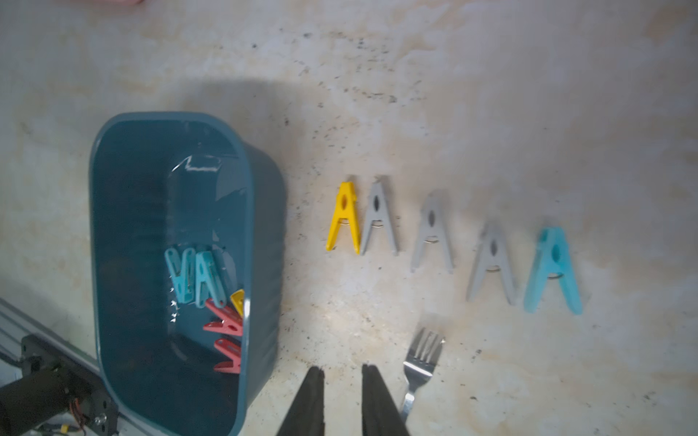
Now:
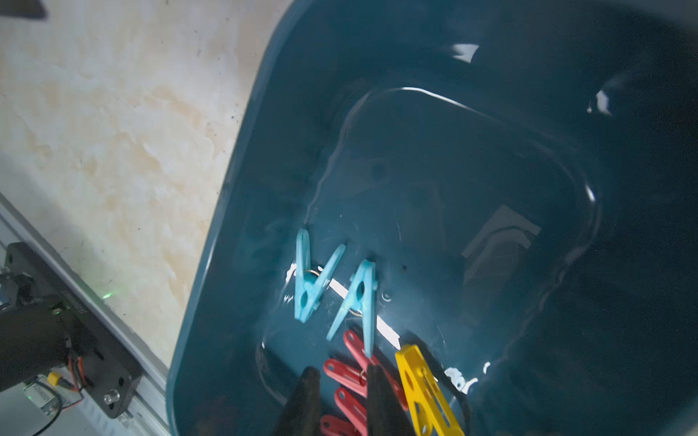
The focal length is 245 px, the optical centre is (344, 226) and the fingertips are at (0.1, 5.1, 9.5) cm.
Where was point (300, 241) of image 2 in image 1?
[168, 255]
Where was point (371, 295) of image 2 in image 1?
[208, 269]
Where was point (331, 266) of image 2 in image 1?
[185, 262]
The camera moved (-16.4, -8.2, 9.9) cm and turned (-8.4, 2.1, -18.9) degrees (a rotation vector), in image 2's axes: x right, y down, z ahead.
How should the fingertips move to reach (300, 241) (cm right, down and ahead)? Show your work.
Match in image 1: (168, 255)
Lens distortion: small
Without the rotation = (168, 255) rotated by (8.4, -2.1, 18.9) degrees = (158, 158)
Shift in x = 158 - 300 = -142 px
Pixels from centre = 158 - 344 = -186 px
Depth = (focal length * move right - pixels from centre * move ahead) / shift = (245 * (-16.4) - (-186) * 9.9) / (-142) = (-4018 - (-1841.4)) / (-142) = -2176.6 / (-142) = 15.3 cm
Right of the camera = (x - centre x) * depth / focal length = (300 - 344) * 15.3 / 245 = -2.7 cm
Down from the camera = (y - centre y) * depth / focal length = (241 - 226) * 15.3 / 245 = 0.9 cm
From the fingertips = (right, down, depth) - fingertips = (-2.7, 0.9, 15.3) - (0.1, 5.1, 9.5) = (-2.8, -4.2, 5.8) cm
Between the fingers? no
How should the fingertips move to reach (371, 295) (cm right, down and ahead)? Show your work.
Match in image 1: (208, 269)
Lens distortion: small
Without the rotation = (208, 269) rotated by (8.4, -2.1, 18.9) degrees = (195, 185)
Shift in x = 195 - 371 = -176 px
Pixels from centre = 195 - 344 = -149 px
Depth = (focal length * move right - pixels from centre * move ahead) / shift = (245 * (-16.4) - (-149) * 9.9) / (-176) = (-4018 - (-1475.1)) / (-176) = -2542.9 / (-176) = 14.4 cm
Right of the camera ~ 1.6 cm
Down from the camera ~ 3.8 cm
From the fingertips = (right, down, depth) - fingertips = (1.6, 3.8, 14.4) - (0.1, 5.1, 9.5) = (1.5, -1.3, 4.9) cm
Between the fingers? no
